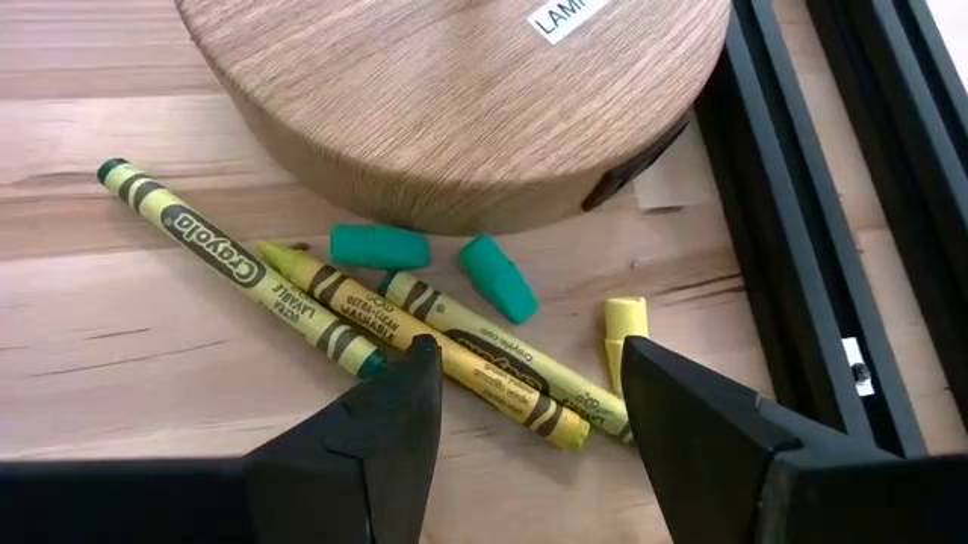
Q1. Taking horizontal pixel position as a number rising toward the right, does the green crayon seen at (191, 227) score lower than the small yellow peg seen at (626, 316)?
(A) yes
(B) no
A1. (A)

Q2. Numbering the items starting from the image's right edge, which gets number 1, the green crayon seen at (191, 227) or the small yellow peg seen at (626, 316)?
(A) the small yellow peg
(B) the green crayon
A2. (A)

